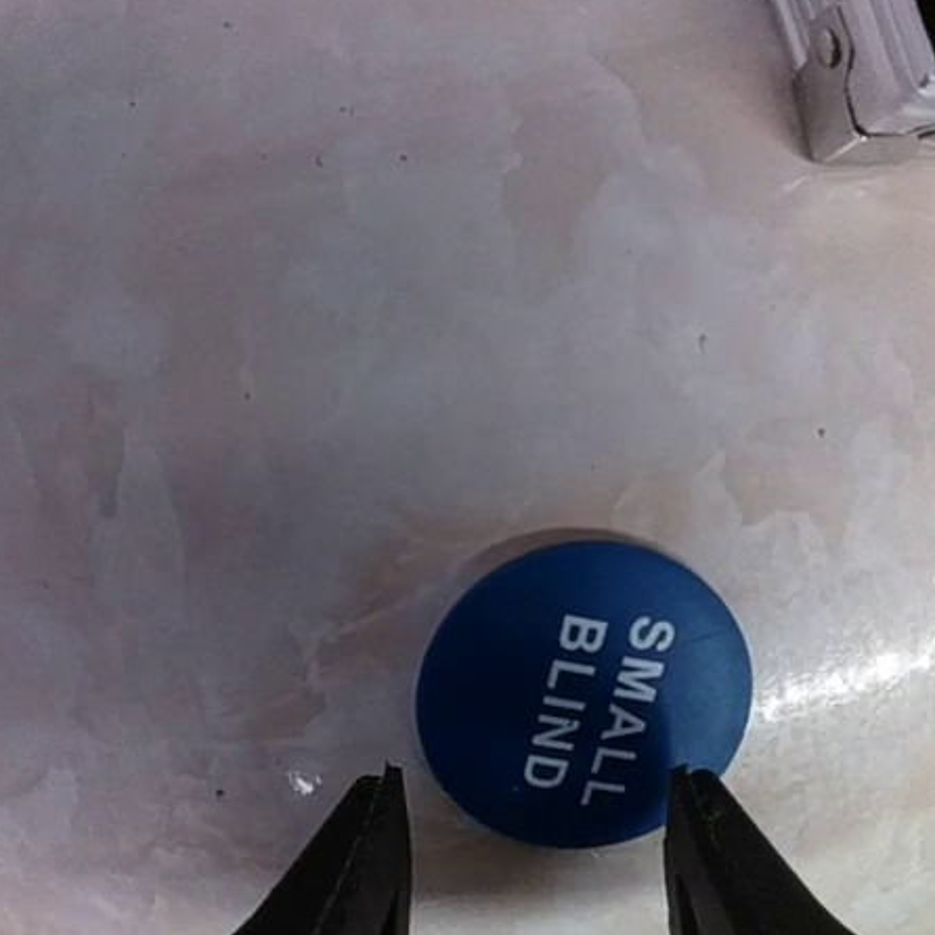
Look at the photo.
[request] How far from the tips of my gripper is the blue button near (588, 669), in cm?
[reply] Close to 2 cm.
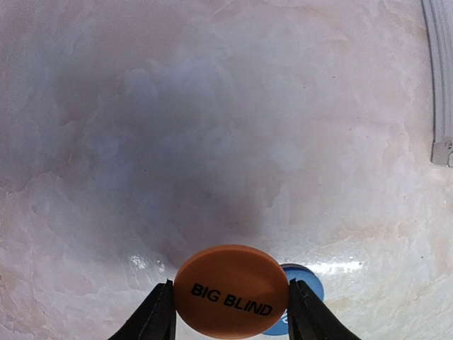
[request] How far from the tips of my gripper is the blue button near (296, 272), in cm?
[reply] Close to 5 cm.
